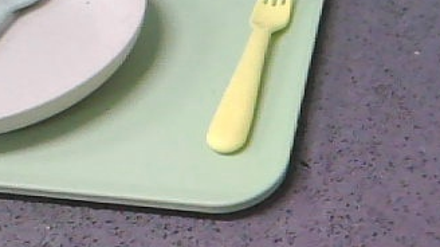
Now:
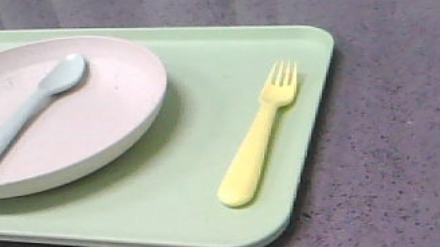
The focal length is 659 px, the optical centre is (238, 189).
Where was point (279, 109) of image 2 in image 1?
[273, 34]
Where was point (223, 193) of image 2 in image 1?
[212, 137]
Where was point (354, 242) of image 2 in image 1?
[357, 196]
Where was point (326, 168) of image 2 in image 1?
[325, 107]
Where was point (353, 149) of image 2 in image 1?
[354, 84]
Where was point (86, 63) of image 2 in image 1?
out of view
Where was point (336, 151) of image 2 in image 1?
[335, 86]
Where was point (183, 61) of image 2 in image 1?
out of view
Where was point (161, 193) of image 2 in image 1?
[144, 134]
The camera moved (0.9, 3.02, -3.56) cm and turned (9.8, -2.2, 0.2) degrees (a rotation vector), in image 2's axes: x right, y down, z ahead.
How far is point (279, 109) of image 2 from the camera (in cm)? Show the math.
Match in image 1: (273, 34)
Lens distortion: small
Corrected for the turn = (273, 34) rotated by (-9.8, 2.2, -0.2) degrees = (297, 149)
Shift in y = 149 - 109 = 40 px
Pixels from centre = 149 - 189 = -40 px
Depth = (focal length * move down - pixels from centre * move ahead) / shift = (659 * 3.02 - (-40) * (-3.56)) / 40 = (1990.18 - 142.4) / 40 = 1847.78 / 40 = 46.2 cm
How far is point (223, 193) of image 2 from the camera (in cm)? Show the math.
Match in image 1: (212, 137)
Lens distortion: small
Corrected for the turn = (212, 137) rotated by (-9.8, 2.2, -0.2) degrees = (237, 250)
Shift in y = 250 - 193 = 57 px
Pixels from centre = 250 - 189 = 61 px
Depth = (focal length * move down - pixels from centre * move ahead) / shift = (659 * 3.02 - 61 * (-3.56)) / 57 = (1990.18 - (-217.16)) / 57 = 2207.34 / 57 = 38.7 cm
